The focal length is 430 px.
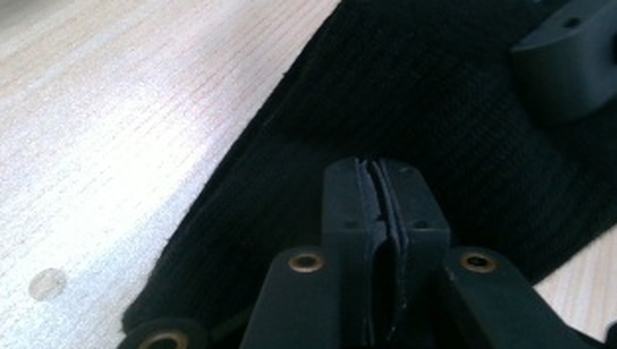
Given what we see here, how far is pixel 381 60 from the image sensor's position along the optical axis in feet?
0.296

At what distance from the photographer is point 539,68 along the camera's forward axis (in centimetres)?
8.3

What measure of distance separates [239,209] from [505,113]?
0.202 ft

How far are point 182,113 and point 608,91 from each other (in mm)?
100

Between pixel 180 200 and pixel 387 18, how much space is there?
0.207 feet

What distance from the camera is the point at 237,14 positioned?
134 millimetres

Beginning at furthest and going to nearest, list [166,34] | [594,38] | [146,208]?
[166,34], [146,208], [594,38]

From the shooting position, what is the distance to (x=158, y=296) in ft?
0.287

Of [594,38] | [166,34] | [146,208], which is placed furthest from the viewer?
[166,34]

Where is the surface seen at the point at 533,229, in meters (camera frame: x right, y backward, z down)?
(0.048, -0.089, 0.012)

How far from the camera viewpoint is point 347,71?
0.283ft

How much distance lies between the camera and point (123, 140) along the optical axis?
0.106 m

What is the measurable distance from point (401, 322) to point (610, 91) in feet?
0.212

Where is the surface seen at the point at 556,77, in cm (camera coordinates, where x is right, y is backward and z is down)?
(5.0, -8.3, -1.9)

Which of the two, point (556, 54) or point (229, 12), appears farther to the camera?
point (229, 12)

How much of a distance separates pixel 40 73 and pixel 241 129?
0.050 m

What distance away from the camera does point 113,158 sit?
0.339 feet

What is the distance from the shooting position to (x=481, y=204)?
89 mm

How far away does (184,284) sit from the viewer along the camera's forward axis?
0.087 metres

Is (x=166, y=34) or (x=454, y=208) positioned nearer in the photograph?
(x=454, y=208)

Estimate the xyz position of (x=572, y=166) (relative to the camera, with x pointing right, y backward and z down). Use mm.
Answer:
(55, -87, -2)

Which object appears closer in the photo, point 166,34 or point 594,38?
point 594,38
